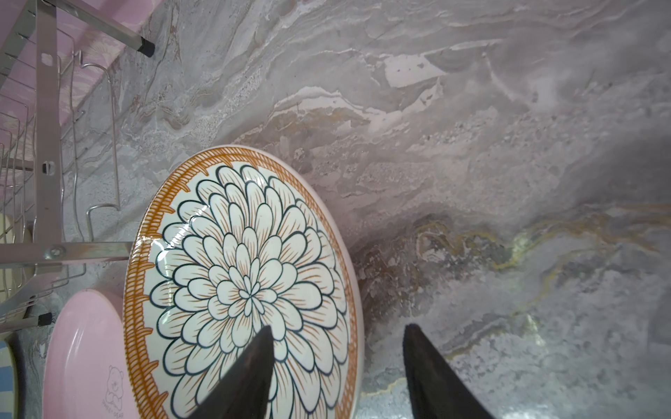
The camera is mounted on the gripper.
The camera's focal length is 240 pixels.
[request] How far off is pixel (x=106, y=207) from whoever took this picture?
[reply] 0.302 metres
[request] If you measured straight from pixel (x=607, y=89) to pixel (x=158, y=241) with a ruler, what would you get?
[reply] 0.303 metres
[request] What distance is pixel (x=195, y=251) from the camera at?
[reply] 0.208 metres
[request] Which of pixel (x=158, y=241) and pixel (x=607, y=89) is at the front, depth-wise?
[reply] pixel (x=607, y=89)
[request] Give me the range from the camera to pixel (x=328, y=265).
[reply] 0.150 metres
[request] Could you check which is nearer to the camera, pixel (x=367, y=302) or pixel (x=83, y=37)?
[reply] pixel (x=367, y=302)
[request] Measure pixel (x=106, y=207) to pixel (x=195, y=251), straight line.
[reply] 0.199 metres
